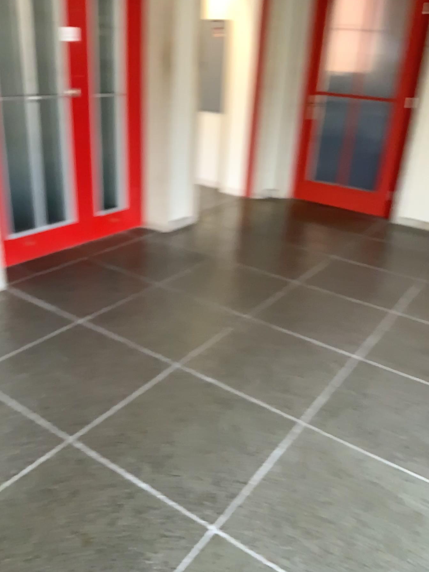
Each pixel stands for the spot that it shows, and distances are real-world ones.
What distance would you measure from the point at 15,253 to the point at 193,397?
71.8 inches

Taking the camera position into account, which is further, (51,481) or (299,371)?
(299,371)

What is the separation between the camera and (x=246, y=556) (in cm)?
162

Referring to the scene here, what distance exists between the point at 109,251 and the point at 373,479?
2591 mm

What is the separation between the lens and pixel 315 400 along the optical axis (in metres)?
2.38

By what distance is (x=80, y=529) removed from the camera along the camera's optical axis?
65.9 inches

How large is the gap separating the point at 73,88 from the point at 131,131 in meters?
0.79

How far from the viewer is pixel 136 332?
2815 millimetres

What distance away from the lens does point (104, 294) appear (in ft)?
10.6

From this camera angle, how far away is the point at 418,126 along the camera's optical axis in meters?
4.73

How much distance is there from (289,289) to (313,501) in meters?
1.80

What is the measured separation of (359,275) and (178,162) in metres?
1.74

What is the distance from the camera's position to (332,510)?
1.81m

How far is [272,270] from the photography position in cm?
377

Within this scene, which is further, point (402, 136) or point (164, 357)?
point (402, 136)

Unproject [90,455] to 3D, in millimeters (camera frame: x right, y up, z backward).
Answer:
(-472, -644, -1970)

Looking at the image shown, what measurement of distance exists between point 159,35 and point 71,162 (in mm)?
1185

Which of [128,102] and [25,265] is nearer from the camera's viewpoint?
[25,265]

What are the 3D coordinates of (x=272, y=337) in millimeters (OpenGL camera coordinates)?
(324, -289, -2869)

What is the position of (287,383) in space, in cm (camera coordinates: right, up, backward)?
(35, -47, -249)

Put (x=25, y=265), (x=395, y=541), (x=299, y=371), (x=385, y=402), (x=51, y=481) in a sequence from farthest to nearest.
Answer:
(x=25, y=265) → (x=299, y=371) → (x=385, y=402) → (x=51, y=481) → (x=395, y=541)

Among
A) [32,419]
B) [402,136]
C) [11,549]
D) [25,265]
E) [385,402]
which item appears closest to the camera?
[11,549]

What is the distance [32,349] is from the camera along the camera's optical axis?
260cm
